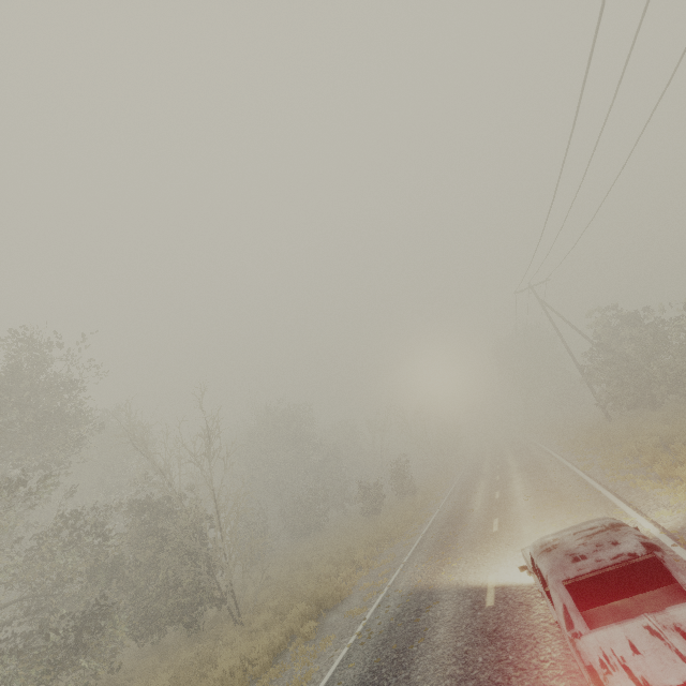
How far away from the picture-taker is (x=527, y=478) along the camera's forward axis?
1742cm

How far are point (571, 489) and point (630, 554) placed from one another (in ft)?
34.5

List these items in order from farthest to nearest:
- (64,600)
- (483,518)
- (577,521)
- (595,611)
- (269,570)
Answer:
(269,570)
(64,600)
(483,518)
(577,521)
(595,611)

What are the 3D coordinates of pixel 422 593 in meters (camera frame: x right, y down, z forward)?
(2.13, 6.66, 9.13)

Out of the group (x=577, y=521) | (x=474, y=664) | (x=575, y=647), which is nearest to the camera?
(x=575, y=647)

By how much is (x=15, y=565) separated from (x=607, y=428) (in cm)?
3005

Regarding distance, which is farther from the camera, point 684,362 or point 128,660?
point 684,362

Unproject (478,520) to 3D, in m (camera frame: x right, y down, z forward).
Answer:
(5.39, 7.05, 13.62)

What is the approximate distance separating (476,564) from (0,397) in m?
18.2

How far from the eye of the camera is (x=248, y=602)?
1645 cm

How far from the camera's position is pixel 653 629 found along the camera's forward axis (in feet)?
11.3

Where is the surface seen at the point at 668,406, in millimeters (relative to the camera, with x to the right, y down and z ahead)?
(18806, 3687, 19828)

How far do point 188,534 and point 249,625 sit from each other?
473 cm

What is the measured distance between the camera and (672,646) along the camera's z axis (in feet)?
10.5

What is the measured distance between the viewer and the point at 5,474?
52.8 ft

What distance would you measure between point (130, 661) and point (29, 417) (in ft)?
36.5

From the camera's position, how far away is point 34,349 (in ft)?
52.0

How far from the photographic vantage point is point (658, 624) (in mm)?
3479

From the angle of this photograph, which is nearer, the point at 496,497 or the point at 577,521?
the point at 577,521

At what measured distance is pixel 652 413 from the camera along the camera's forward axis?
66.6 ft

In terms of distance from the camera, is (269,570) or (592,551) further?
(269,570)
